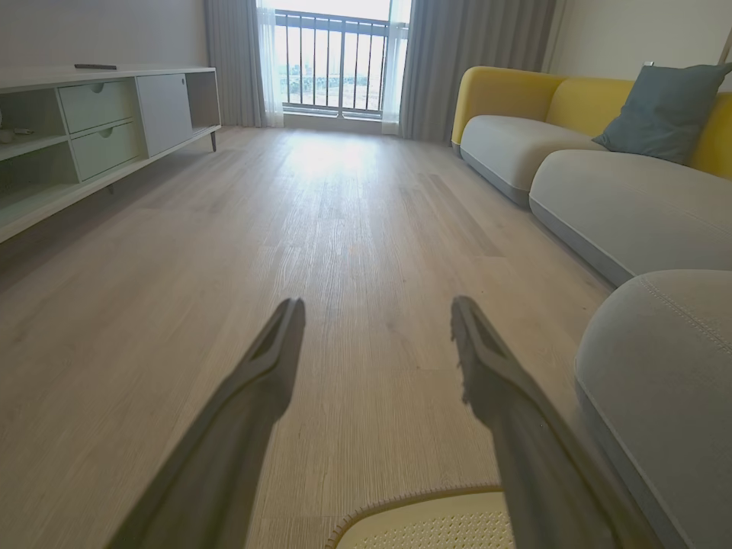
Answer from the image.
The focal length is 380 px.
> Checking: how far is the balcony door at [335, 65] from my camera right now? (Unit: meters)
3.205 m
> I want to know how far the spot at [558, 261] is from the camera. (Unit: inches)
52.6 in
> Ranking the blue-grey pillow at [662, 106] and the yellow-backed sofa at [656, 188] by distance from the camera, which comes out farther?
the blue-grey pillow
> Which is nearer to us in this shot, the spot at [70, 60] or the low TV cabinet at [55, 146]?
the low TV cabinet at [55, 146]
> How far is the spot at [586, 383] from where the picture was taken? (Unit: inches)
25.3 in
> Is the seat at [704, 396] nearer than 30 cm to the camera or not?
no
